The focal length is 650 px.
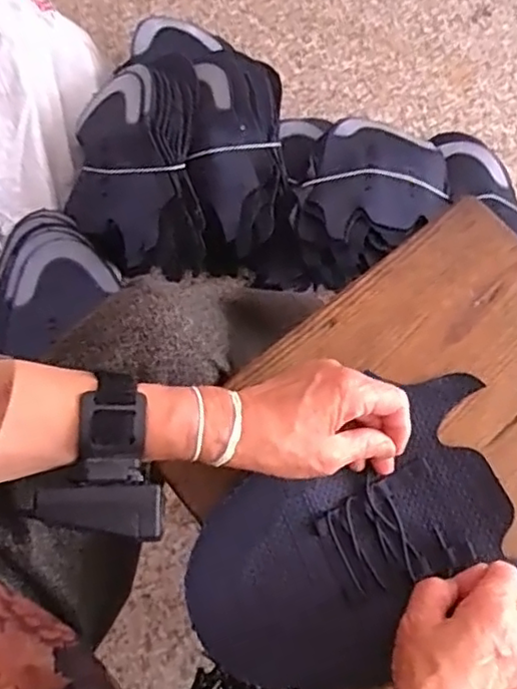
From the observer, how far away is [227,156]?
2.750ft

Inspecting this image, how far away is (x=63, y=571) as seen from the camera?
0.452m

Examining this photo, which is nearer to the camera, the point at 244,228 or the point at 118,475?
the point at 118,475

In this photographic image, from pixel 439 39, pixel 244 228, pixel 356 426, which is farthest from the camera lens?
pixel 439 39

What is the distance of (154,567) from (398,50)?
0.879 metres

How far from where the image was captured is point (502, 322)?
0.490 m

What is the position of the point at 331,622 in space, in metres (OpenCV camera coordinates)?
(0.047, 0.180, 0.411)

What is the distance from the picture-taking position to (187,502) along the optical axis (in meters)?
0.447

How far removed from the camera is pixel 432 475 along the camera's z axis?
452 mm

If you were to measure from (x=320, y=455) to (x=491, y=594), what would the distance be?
0.417 feet

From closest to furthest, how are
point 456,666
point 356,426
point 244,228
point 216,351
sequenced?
point 456,666 < point 356,426 < point 216,351 < point 244,228

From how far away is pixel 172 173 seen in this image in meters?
0.836

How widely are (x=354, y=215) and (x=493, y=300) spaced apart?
349mm

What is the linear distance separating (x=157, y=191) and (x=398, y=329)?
18.11 inches

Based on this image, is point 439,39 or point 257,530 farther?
point 439,39

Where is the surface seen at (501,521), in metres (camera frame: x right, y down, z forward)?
(0.167, 0.121, 0.434)

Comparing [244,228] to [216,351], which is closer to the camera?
[216,351]

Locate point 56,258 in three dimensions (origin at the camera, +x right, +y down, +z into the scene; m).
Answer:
(-0.278, -0.118, 0.910)

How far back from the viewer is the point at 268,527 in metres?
0.434

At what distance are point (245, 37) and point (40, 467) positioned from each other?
91.9cm

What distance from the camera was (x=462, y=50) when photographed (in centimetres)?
107.1

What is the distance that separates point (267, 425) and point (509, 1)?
3.395ft

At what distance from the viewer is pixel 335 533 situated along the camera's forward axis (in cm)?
43.5
